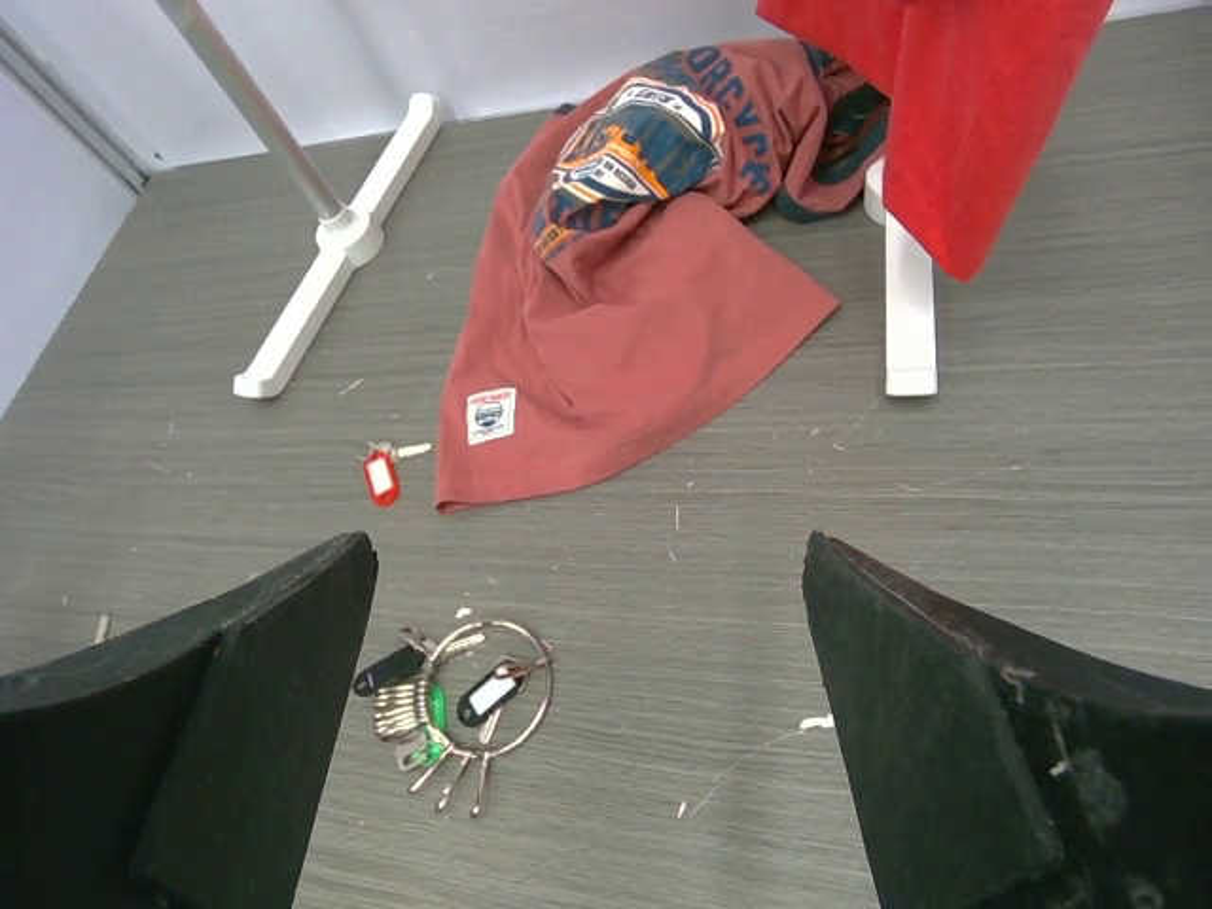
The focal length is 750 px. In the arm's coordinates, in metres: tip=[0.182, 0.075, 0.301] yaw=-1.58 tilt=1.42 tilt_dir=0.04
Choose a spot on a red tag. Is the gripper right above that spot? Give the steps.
Red tag: at (375, 468)
Where the gripper would land: (756, 770)
Offset right in the picture ≈ -0.260 m
Offset up in the picture ≈ 0.223 m
Picture right, in the arm's axes = (cos(yaw), sin(yaw)) = (cos(-1.58), sin(-1.58)) = (-0.009, -1.000)
Picture up, in the arm's axes = (-sin(yaw), cos(yaw)) = (1.000, -0.009)
Move = offset right × picture right + offset up × picture up = -0.260 × (-0.009, -1.000) + 0.223 × (1.000, -0.009) = (0.225, 0.258) m
Target = tip + move = (0.182, 0.075) + (0.225, 0.258) = (0.407, 0.333) m
Distance to move = √(0.225² + 0.258²) = 0.342 m
Lined up (within 0.02 m)? 0.342 ≥ 0.02, so no
